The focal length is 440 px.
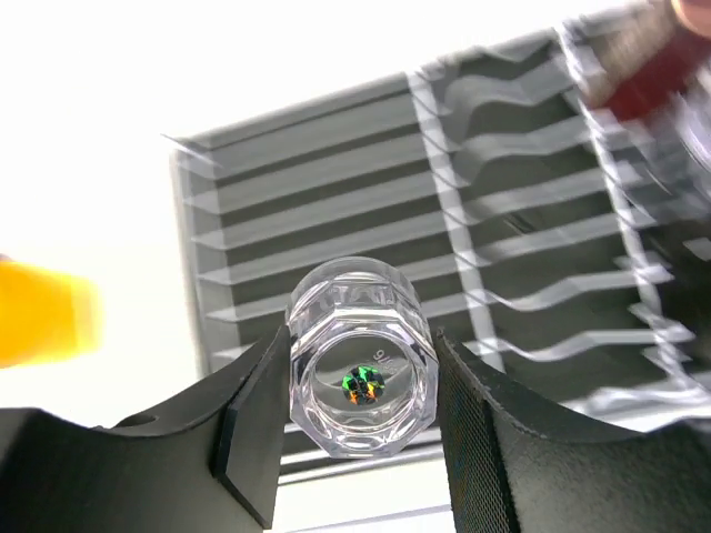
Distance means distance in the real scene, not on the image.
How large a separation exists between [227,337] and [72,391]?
0.197 meters

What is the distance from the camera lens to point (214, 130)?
436 mm

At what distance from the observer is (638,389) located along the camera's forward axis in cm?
28.6

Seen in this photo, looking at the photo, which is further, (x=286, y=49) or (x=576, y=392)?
(x=286, y=49)

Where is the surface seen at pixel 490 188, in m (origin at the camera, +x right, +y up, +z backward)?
(0.094, 0.063, -0.324)

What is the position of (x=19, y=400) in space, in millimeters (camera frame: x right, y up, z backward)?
(-341, -125, -426)

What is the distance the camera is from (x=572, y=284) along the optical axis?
302 millimetres

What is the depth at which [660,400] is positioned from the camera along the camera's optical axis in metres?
0.281

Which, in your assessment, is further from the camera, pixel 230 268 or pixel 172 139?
pixel 172 139

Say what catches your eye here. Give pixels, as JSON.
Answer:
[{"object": "clear glass", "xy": [360, 355]}]

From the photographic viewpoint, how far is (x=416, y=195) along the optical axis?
33.5 centimetres

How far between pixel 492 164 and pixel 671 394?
19.6 centimetres

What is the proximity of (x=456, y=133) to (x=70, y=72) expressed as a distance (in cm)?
44.8

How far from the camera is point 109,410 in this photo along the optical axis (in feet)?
1.333

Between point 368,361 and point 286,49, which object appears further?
point 286,49

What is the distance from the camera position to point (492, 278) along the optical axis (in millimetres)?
314

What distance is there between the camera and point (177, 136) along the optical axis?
0.445 m

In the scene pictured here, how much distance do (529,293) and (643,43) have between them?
16.5cm
